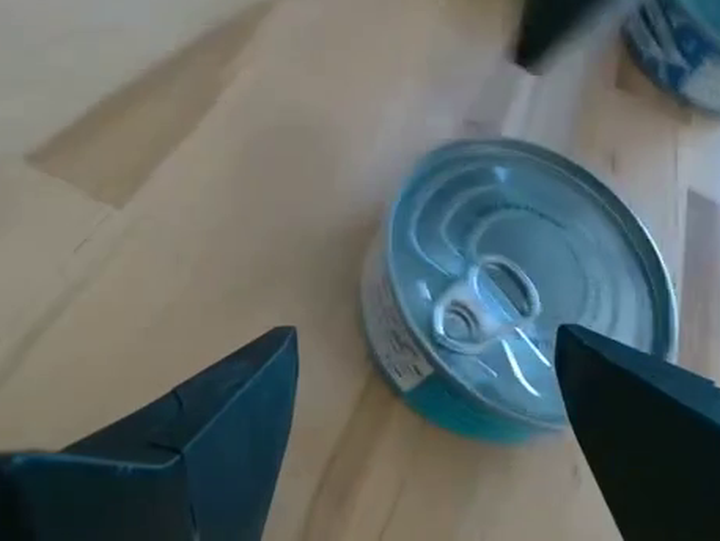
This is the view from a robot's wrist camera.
1. In the gripper frame, where vertically is the blue albacore tuna can near (716, 32) compared with the gripper's line of pointing?
up 7.1 centimeters
2. left/right distance from the fingertips to the blue albacore tuna can near (716, 32)
right 14.1 centimeters
3. How far must the jaws travel forward to reach the level of the blue albacore tuna can near (716, 32)?
16.0 centimeters
